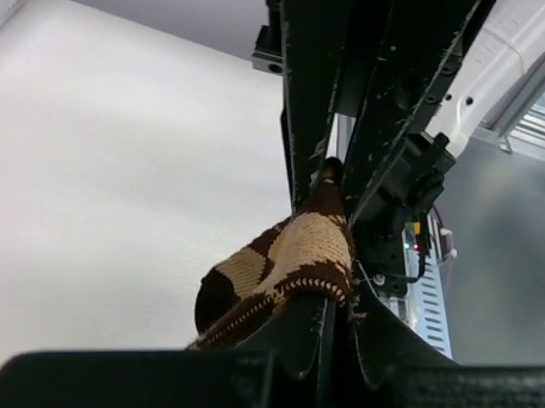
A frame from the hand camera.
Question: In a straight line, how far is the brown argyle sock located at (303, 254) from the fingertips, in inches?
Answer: About 1.3 inches.

